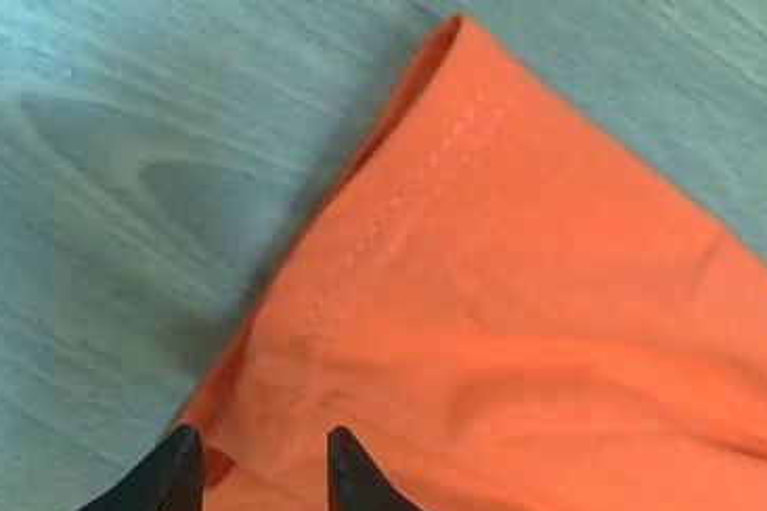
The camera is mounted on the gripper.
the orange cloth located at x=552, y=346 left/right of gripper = Right
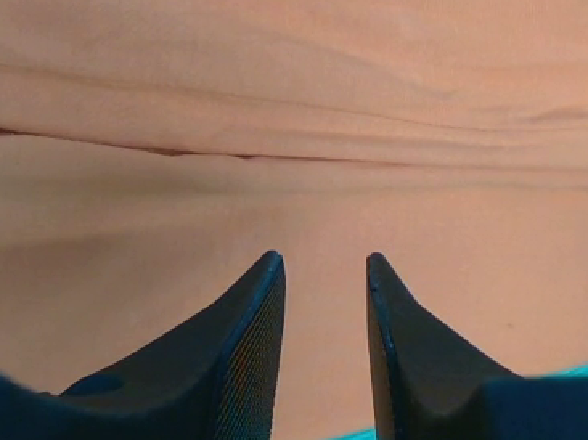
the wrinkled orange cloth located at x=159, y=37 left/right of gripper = Left
